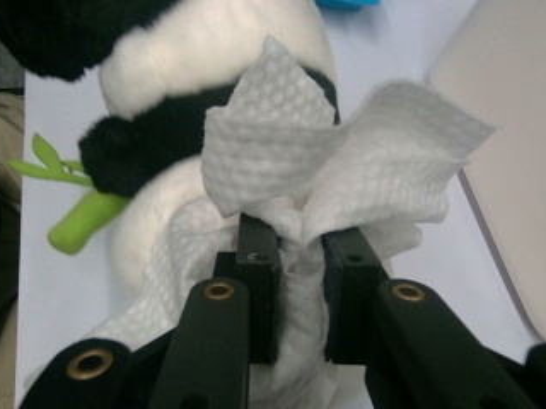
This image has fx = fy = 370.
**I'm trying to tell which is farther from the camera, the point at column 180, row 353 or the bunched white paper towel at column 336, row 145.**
the bunched white paper towel at column 336, row 145

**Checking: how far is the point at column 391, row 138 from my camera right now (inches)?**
3.7 inches

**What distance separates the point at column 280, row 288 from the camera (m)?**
0.087 metres

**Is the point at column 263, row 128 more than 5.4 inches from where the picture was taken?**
no

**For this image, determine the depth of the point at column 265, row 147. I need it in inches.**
3.4 inches

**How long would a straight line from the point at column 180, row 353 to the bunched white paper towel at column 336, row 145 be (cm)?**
5.9 centimetres

